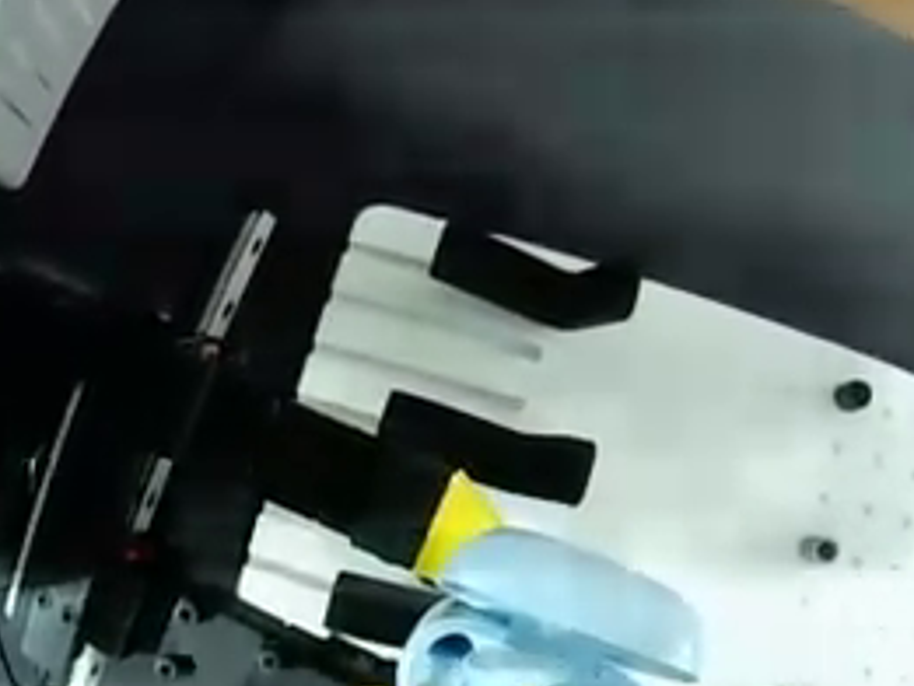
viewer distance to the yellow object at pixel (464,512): 14 centimetres
